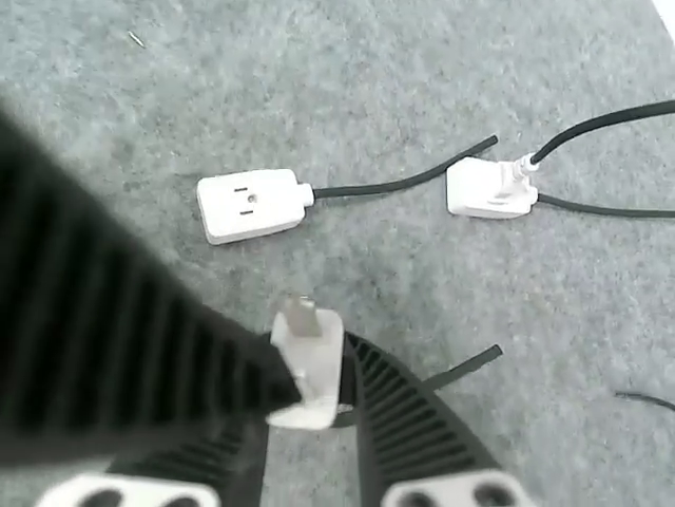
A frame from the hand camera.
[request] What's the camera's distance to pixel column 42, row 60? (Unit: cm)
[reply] Roughly 23.2 centimetres.
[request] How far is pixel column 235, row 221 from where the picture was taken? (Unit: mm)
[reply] About 228 millimetres.
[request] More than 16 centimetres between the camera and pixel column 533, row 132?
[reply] Yes
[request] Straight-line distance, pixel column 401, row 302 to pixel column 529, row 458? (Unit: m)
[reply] The distance is about 0.117 metres.
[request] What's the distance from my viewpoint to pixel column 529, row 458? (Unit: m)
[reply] Somewhere near 0.274 metres.
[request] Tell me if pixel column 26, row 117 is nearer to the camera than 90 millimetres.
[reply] No
